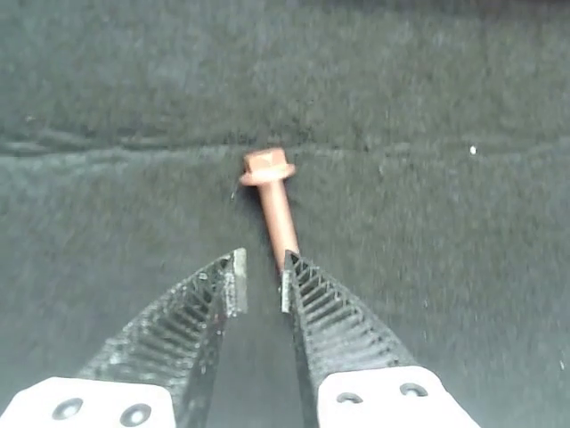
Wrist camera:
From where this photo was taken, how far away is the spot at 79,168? 5.8 in
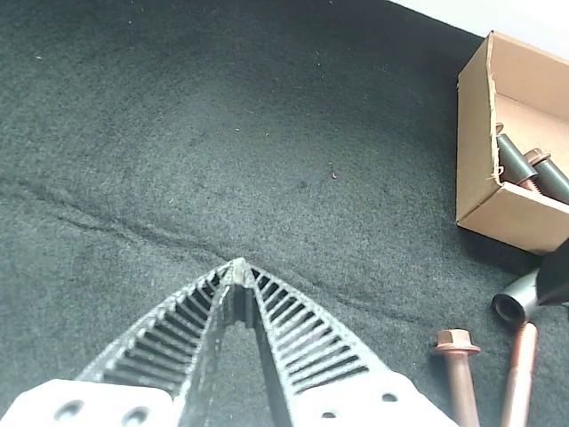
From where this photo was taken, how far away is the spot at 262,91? 9.8 in
